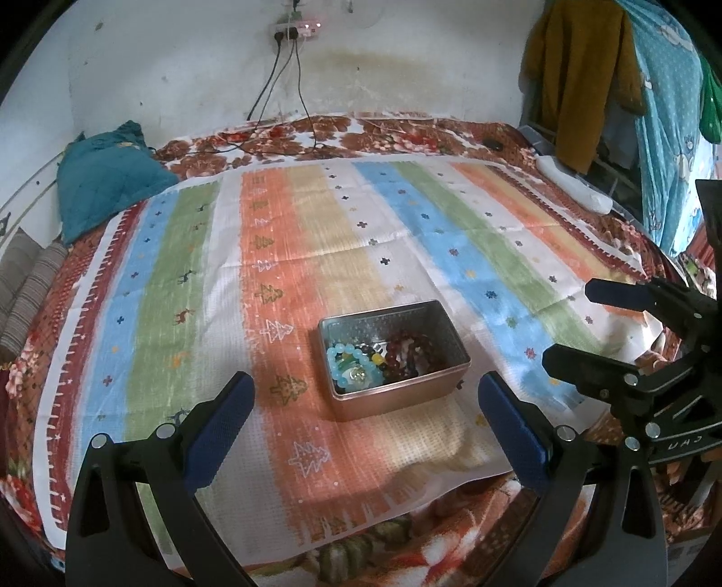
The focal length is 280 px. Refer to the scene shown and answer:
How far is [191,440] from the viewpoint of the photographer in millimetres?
64

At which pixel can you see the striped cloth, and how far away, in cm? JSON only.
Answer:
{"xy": [316, 235], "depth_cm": 48.7}

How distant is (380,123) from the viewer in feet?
3.02

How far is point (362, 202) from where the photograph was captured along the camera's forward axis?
1.884 ft

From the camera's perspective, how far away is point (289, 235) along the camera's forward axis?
0.48 metres

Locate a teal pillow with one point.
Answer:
[104,181]

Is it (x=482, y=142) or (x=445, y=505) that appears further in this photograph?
(x=482, y=142)

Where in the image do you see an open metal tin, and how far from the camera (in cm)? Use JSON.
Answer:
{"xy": [445, 343], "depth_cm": 30.2}

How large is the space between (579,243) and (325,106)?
1.00 meters

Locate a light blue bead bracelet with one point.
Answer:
(348, 361)

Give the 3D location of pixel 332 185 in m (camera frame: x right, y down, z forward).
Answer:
(-0.081, -0.270, 0.624)

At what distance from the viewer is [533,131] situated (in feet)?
3.39

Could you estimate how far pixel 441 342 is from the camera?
1.021 feet

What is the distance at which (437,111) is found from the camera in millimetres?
1011

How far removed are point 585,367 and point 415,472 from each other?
20.1 centimetres

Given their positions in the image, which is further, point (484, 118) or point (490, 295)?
point (484, 118)

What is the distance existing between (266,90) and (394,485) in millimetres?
1158

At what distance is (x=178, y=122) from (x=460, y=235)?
1072mm

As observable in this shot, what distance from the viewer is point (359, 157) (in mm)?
778

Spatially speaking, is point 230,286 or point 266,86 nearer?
point 230,286

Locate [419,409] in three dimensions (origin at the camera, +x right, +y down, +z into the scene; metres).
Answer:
(0.059, 0.122, 0.284)
